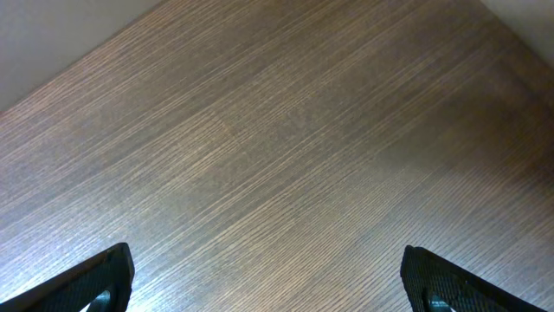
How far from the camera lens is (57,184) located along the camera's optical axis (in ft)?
0.942

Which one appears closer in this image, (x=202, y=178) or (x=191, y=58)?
(x=202, y=178)

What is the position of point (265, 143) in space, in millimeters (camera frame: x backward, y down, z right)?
(-293, -12, -10)

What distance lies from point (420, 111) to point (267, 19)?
197 millimetres

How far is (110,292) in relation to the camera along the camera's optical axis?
3.18 inches

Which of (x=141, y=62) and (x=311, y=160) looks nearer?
(x=311, y=160)

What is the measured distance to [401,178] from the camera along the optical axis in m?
0.285

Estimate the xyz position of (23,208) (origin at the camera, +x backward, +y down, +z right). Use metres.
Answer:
(-0.283, 0.054, -0.255)

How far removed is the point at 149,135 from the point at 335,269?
23.2cm

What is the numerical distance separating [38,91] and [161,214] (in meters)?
0.194

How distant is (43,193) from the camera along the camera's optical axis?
286mm

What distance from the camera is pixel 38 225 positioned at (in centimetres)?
28.0

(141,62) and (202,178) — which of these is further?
(141,62)

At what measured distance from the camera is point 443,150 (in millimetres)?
290

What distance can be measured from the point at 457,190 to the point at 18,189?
44.9 cm

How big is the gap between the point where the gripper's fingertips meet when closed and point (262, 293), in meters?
0.198

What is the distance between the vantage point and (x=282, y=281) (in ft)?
0.883

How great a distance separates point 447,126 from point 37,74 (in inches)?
16.84

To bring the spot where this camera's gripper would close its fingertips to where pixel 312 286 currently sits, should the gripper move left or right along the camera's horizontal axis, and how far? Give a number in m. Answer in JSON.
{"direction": "right", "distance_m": 0.036}

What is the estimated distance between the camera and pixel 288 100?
30.1cm

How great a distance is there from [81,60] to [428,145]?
0.386 m

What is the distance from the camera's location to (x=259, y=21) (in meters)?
0.317

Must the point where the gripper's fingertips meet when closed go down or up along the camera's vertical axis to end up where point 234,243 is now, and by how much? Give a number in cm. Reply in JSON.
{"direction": "down", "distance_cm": 5.2}

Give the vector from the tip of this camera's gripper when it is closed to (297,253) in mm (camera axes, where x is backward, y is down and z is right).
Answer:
(-178, 61, 22)

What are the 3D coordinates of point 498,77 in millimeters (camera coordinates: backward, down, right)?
(-303, -84, 244)
